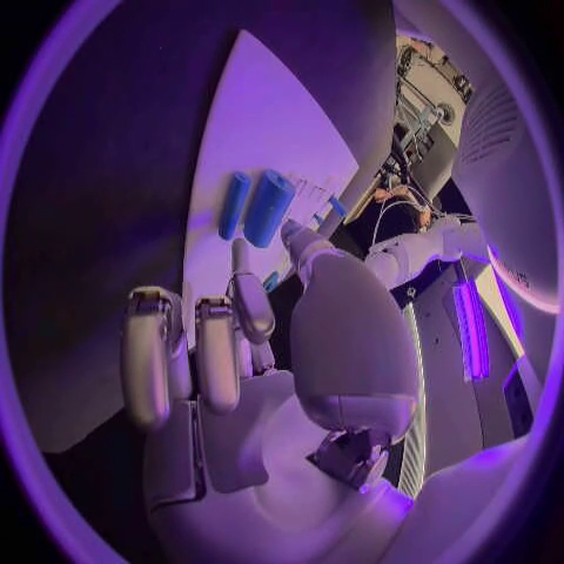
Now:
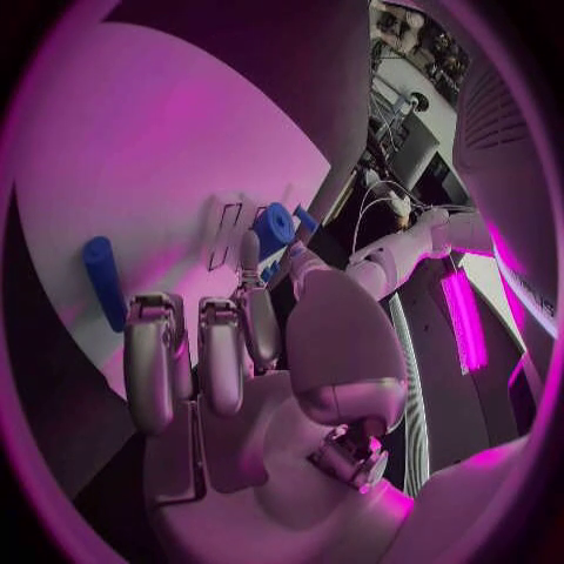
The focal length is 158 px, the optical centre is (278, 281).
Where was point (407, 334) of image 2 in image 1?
[417, 344]
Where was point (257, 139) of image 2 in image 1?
[318, 142]
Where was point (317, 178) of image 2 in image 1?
[346, 175]
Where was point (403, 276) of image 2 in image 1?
[415, 271]
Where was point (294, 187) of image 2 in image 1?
[331, 179]
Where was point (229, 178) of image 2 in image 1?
[300, 163]
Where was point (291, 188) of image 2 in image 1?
[330, 179]
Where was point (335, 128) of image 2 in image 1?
[365, 137]
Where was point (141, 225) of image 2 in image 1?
[254, 175]
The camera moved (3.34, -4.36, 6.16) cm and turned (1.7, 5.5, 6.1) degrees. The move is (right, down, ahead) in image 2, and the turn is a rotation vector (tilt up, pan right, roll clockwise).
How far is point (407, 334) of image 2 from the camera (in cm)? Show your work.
Match in image 1: (417, 344)
Lens distortion: too large to triangulate
Depth by eye ≈ 180.2 cm
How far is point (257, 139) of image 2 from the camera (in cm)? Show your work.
Match in image 1: (318, 142)
Lens distortion: too large to triangulate
Depth by eye ≈ 10.0 cm
